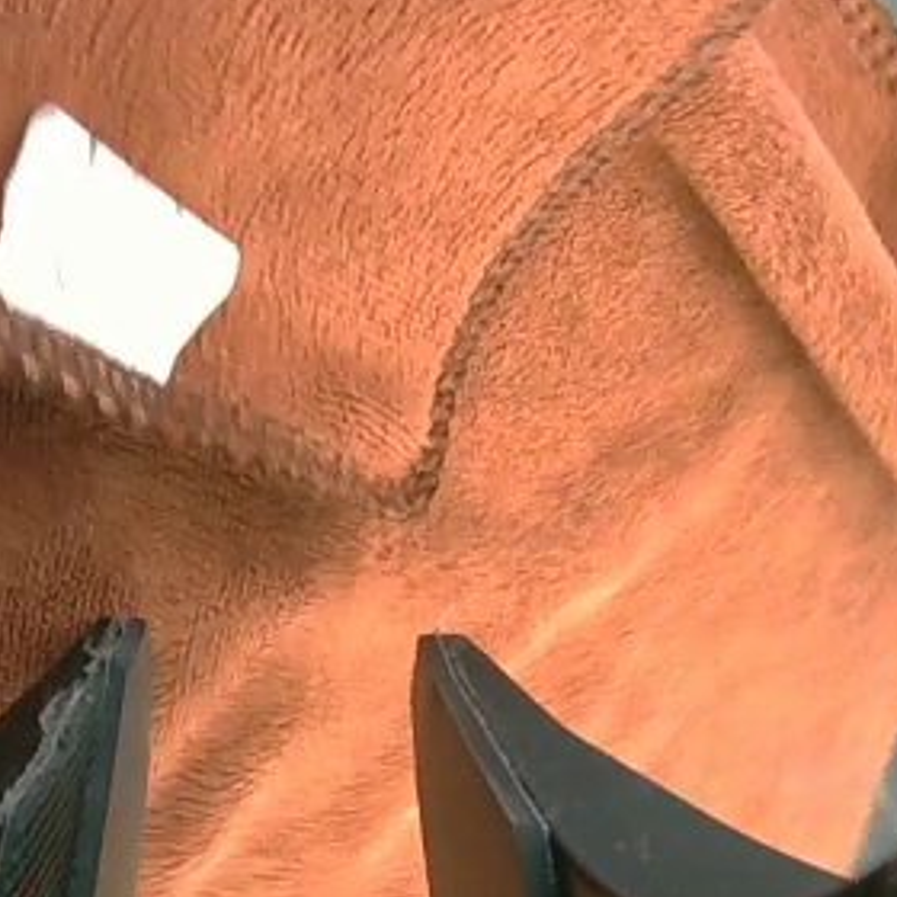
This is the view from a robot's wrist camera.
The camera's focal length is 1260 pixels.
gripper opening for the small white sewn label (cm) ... 1.7
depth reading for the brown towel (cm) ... 19.1
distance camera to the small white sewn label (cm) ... 12.1
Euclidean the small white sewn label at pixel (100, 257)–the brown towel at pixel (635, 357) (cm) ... 9.9
